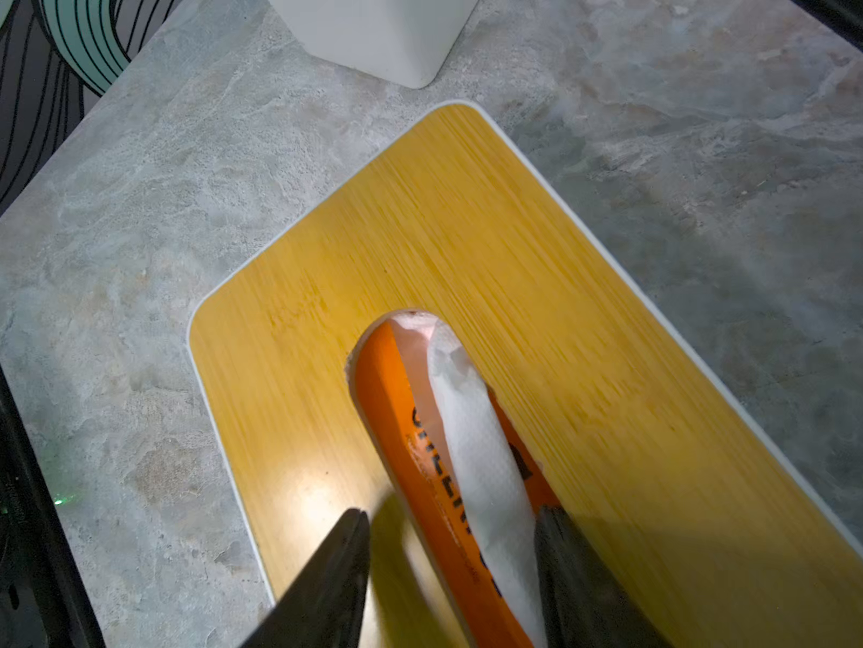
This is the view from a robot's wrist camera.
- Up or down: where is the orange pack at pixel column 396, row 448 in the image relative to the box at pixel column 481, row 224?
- Down.
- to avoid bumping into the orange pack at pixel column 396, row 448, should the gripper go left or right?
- Right.
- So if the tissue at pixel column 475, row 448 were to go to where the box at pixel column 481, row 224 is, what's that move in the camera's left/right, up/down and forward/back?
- 0.1 in to the right; 2.3 in up; 0.8 in forward.
